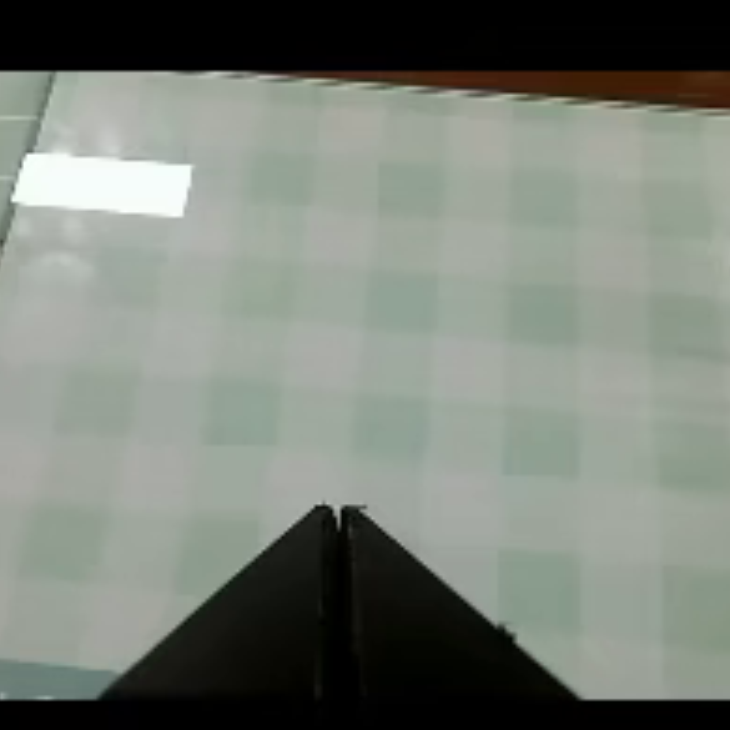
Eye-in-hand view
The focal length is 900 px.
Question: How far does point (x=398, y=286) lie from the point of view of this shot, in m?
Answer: Point (x=398, y=286) sits about 0.508 m away.

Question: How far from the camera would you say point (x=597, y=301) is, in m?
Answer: Approximately 0.505 m.

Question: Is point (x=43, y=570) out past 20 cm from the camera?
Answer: Yes.

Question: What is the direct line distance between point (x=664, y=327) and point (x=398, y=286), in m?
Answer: Roughly 0.148 m.

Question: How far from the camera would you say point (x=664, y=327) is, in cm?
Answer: About 49.8 cm from the camera.

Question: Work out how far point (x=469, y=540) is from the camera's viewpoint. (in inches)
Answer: 17.4 in or so.

